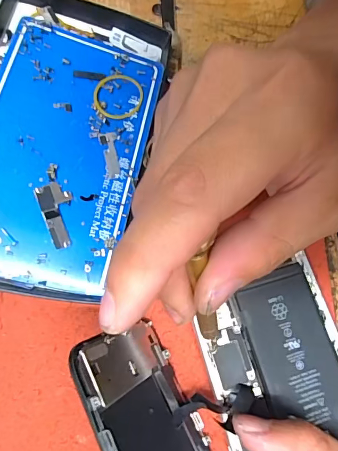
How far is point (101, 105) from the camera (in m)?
0.231
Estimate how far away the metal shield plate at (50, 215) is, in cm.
20.7
